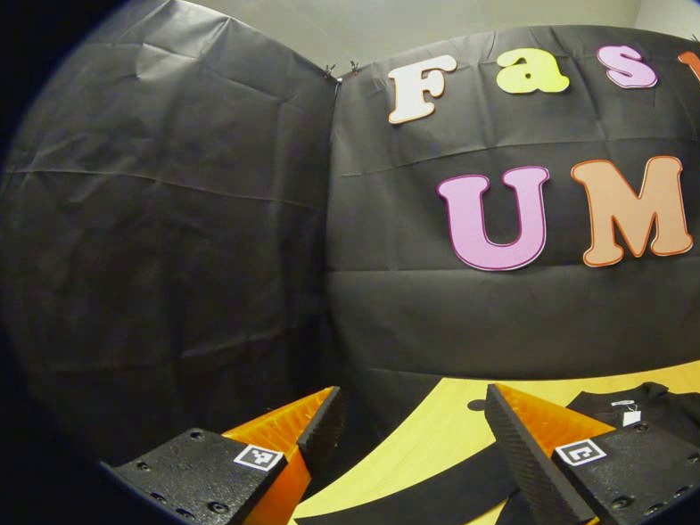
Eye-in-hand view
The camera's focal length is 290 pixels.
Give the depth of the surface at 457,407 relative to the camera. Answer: 533 mm
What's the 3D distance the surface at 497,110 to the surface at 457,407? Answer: 931 mm
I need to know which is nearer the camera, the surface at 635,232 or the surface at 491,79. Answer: the surface at 635,232
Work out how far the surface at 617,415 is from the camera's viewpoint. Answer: 254 mm
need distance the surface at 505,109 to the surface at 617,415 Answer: 937 mm
